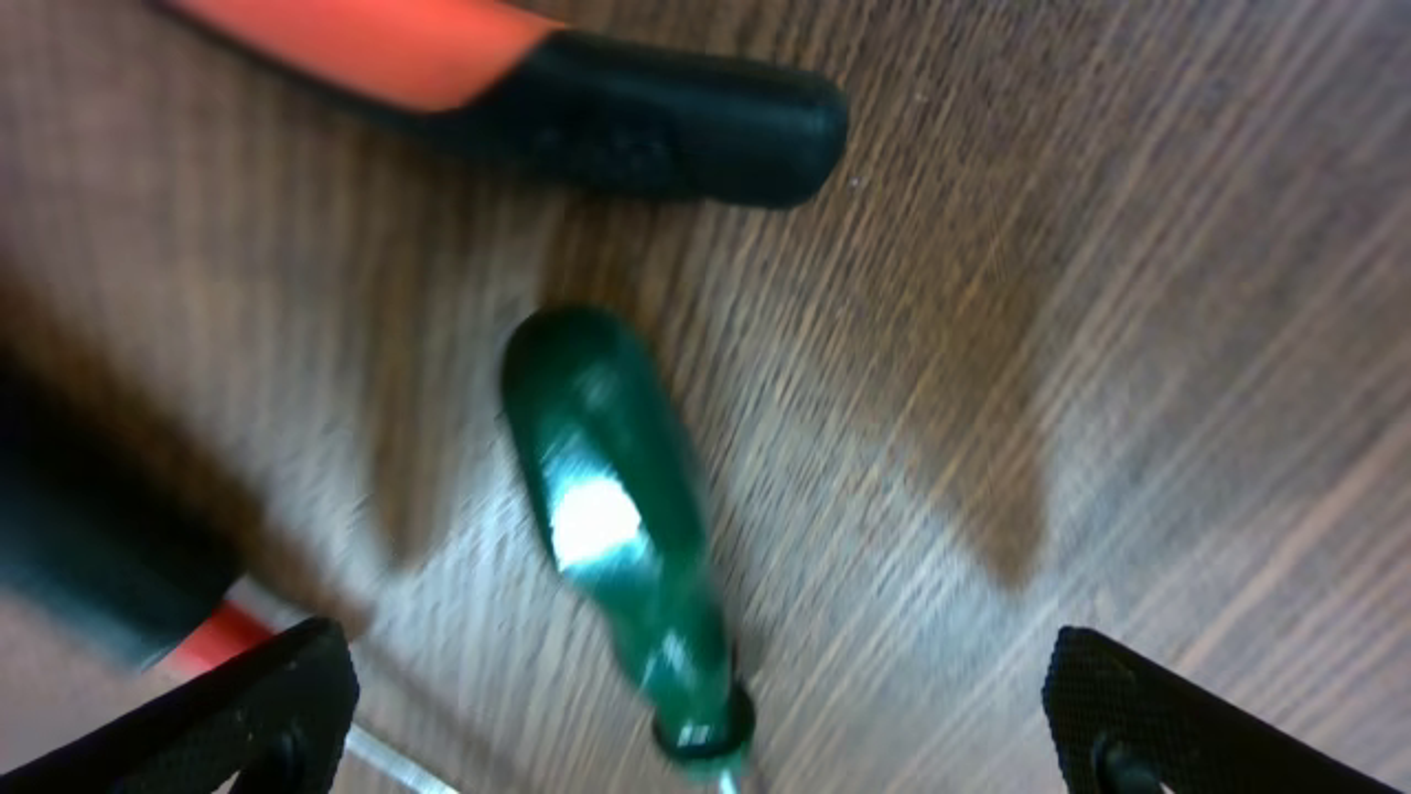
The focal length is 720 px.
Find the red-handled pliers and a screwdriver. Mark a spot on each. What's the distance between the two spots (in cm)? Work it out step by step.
Red-handled pliers: at (640, 120), depth ≈ 5.6 cm
Screwdriver: at (614, 486), depth ≈ 7.3 cm
Difference in the image plane ≈ 3.1 cm
Depth difference = 7.3 − 5.6 = 1.7 cm
Straight-line distance = √(difference in the image plane² + depth difference²) = √(3.1² + 1.7²) = 3.5 cm
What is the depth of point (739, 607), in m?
0.106
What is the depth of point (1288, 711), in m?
0.114
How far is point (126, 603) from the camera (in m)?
0.087
